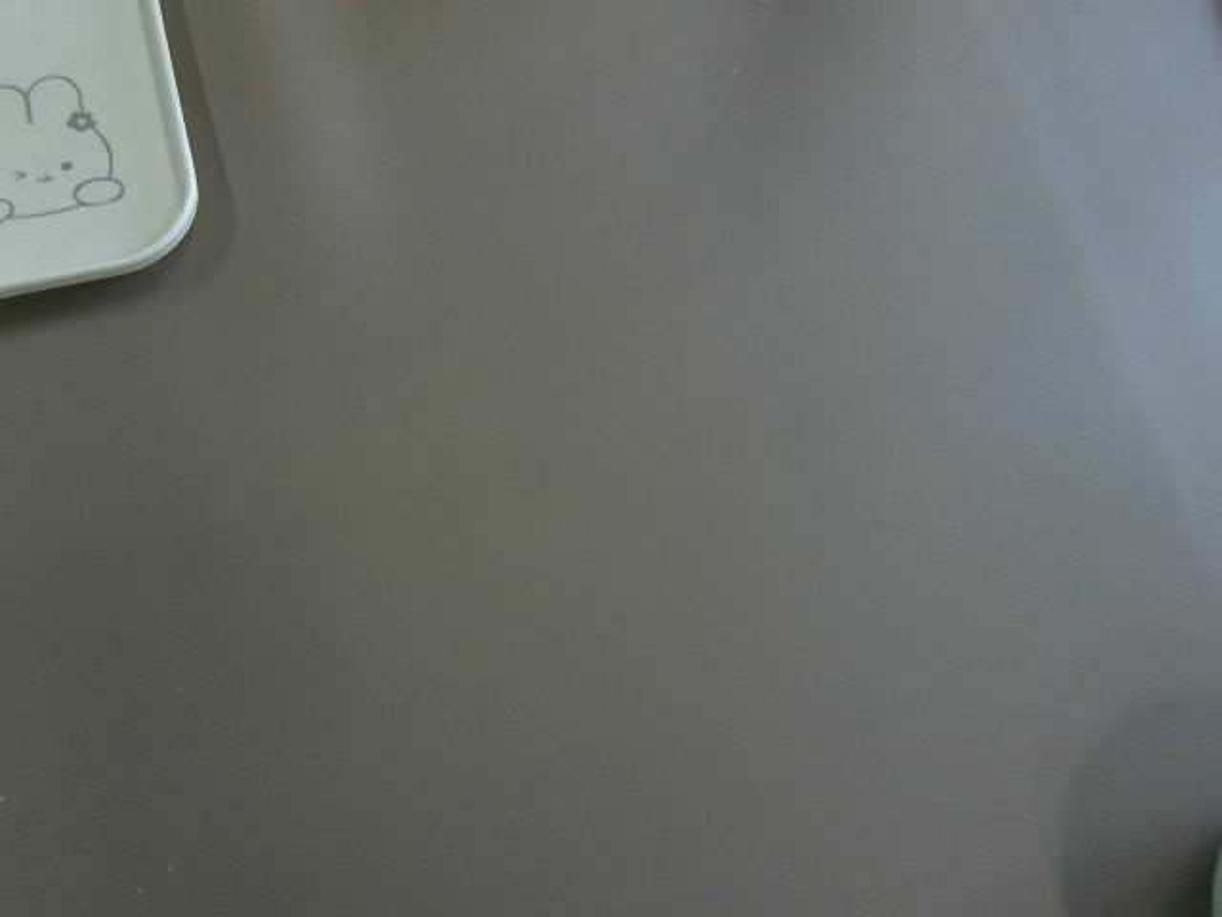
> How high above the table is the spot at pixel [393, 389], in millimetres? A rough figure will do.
0 mm
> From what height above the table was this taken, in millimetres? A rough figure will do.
332 mm
